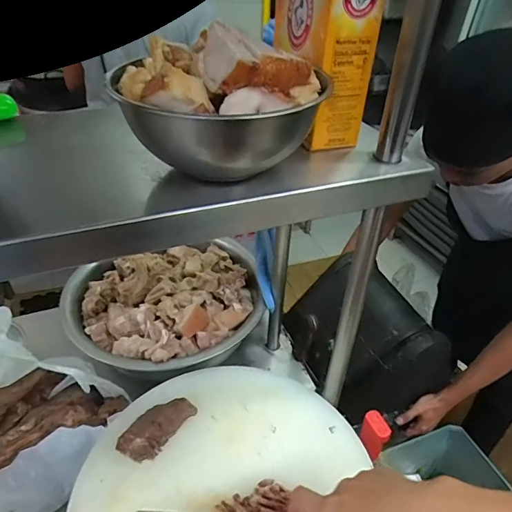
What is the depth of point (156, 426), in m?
0.519
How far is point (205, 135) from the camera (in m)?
0.272
